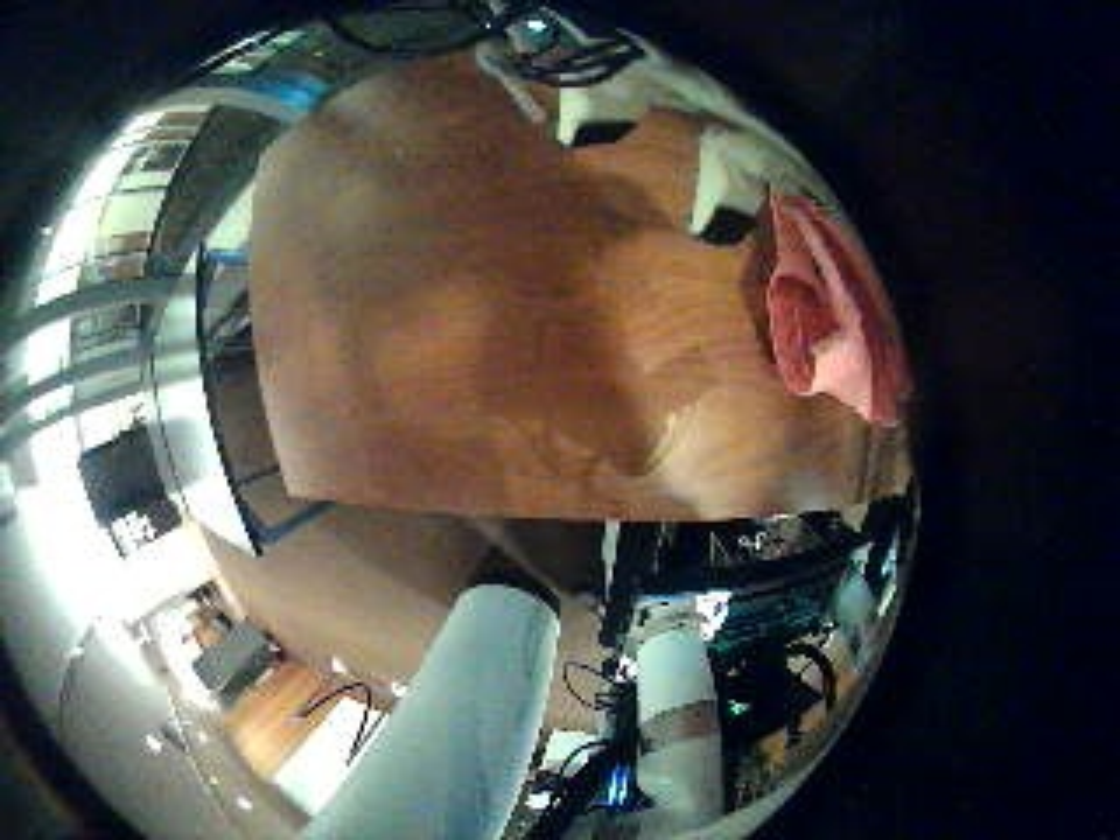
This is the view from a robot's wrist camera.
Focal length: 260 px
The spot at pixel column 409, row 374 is 0.000 m above the table.
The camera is 0.198 m above the table.
